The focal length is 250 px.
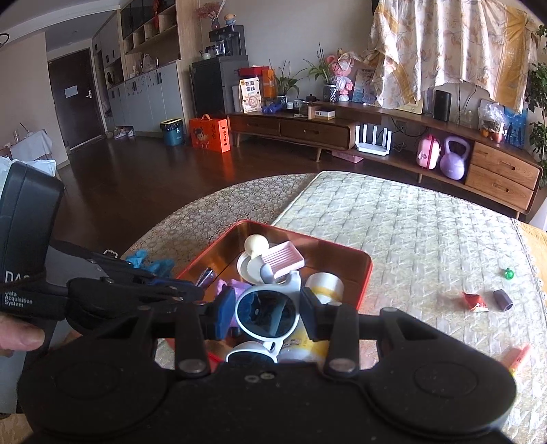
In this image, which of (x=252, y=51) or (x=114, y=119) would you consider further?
(x=114, y=119)

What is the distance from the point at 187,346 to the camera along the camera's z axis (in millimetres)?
64

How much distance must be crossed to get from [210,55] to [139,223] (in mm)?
1795

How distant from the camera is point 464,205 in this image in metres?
0.450

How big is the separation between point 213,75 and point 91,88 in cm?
362.3

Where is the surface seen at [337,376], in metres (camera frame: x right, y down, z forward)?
(0.016, 0.034, 0.052)

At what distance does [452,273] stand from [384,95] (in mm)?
1613

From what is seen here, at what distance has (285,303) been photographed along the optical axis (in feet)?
0.458

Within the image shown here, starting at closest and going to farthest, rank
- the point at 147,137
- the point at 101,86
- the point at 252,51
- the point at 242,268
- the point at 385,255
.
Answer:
the point at 242,268
the point at 385,255
the point at 252,51
the point at 147,137
the point at 101,86

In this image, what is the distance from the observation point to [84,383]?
4.0 cm

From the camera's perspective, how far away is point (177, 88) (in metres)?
2.357

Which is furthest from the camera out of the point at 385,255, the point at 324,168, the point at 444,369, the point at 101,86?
the point at 101,86

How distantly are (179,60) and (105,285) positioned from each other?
2.906m

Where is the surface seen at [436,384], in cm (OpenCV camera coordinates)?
(3.9, 3.5, 4.2)

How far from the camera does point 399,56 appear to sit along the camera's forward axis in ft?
3.975

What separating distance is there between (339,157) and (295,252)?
70.70 inches

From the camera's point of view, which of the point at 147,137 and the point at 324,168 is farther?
the point at 147,137

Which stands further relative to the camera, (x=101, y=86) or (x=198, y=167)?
(x=101, y=86)

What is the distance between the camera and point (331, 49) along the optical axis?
1.547 m

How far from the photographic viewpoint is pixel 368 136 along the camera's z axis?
1.639m

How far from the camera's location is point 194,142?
7.933 ft

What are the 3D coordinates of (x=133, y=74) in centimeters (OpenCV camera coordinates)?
(-208.1, -243.8, 295.9)

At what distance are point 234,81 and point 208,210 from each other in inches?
80.58
